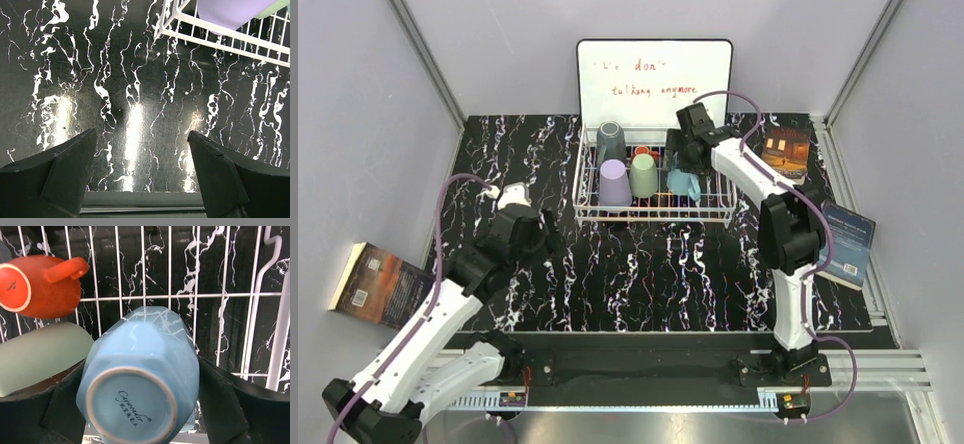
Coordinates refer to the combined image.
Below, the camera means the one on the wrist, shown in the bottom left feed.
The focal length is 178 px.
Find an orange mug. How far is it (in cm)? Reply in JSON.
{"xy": [38, 287], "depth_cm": 14.5}
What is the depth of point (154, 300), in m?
0.227
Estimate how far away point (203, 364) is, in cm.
12.4
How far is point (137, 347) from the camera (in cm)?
8.9
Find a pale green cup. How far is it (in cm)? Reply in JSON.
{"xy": [40, 355], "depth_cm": 13.9}
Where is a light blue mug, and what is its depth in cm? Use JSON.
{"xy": [140, 380], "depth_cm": 8.1}
